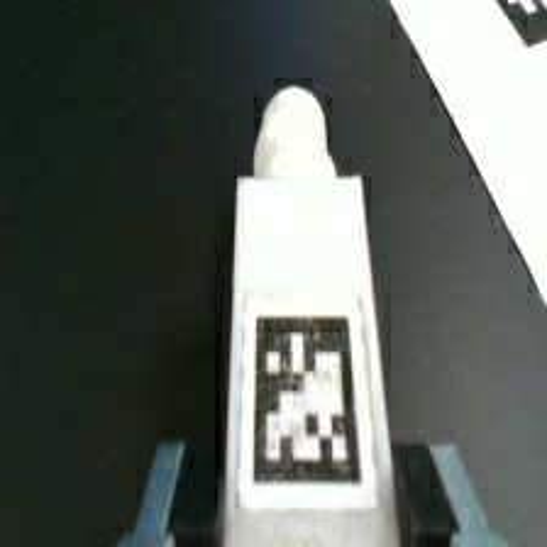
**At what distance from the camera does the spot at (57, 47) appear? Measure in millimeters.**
Roughly 155 mm from the viewpoint.

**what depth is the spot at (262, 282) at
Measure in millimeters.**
Roughly 79 mm.

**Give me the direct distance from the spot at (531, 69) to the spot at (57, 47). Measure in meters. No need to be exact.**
It's about 0.20 m.

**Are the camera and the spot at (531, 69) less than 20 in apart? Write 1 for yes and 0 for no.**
1

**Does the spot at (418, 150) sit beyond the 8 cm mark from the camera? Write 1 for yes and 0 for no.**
1

